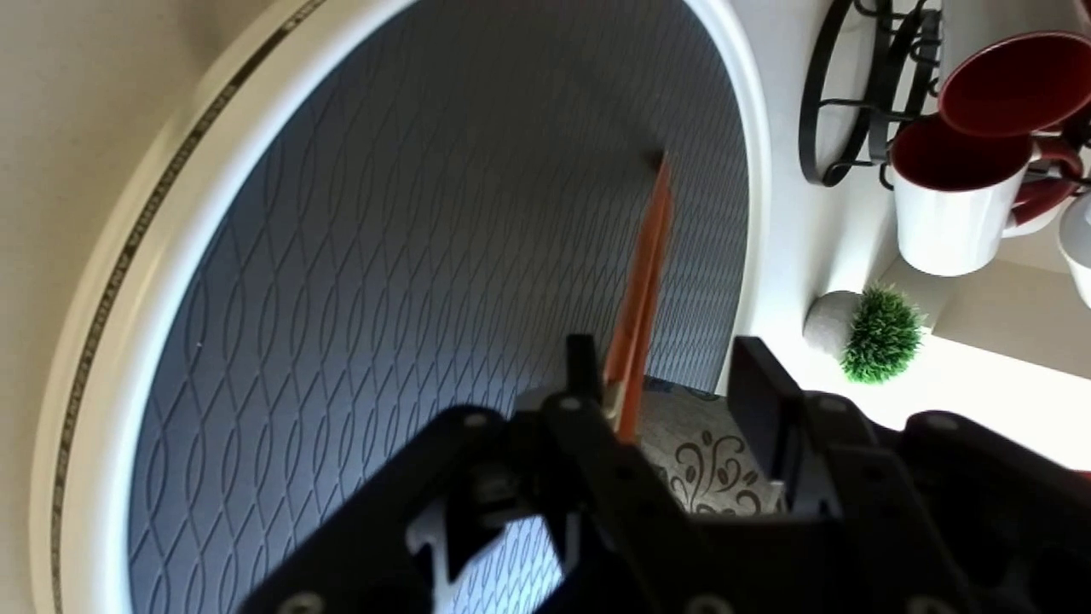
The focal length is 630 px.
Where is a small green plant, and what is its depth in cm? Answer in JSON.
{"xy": [884, 338], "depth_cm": 70.1}
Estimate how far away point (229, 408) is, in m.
0.19
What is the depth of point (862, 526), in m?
0.09
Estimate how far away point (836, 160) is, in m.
0.62
